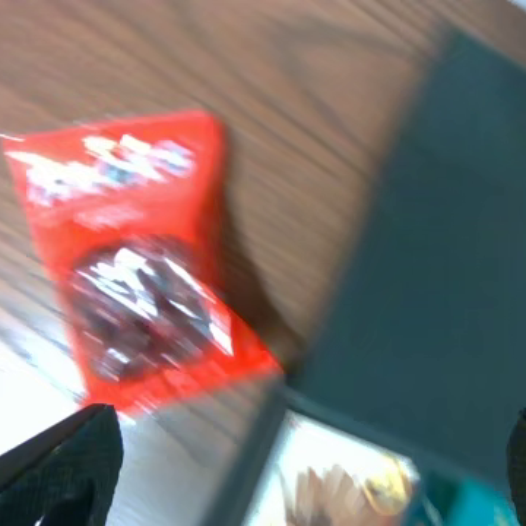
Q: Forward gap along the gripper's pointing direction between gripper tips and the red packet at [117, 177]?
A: 190 millimeters.
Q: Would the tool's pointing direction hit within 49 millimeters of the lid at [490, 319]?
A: No.
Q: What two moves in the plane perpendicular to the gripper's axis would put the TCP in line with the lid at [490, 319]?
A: Right: 98 millimeters, down: 69 millimeters.
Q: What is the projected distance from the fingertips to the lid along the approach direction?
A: 149 millimeters.
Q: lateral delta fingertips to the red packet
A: Left: 109 millimeters.
